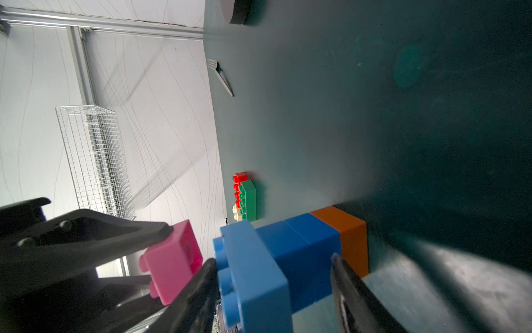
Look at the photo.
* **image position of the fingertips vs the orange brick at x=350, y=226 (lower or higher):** Lower
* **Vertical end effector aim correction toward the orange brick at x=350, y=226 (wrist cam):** Up
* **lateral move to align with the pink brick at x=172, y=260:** 0.05 m left
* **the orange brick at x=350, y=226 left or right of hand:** Right
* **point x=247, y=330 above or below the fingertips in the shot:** Below
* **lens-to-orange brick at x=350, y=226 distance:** 0.10 m
